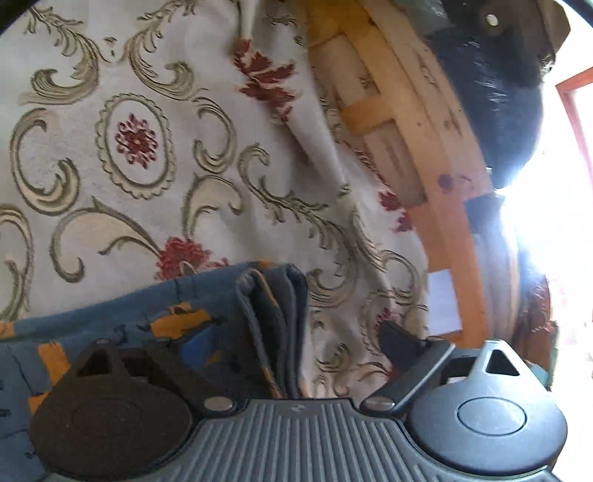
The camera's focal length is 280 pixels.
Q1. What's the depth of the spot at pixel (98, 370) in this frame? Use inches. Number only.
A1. 2.6

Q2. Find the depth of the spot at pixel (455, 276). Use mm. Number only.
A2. 425

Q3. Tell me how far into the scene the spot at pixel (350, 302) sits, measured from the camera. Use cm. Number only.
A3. 28.1

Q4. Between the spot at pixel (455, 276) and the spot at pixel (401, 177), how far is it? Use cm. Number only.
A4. 19.5

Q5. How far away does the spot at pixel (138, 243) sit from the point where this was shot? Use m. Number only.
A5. 0.153

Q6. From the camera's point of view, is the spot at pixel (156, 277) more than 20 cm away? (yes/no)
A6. No.

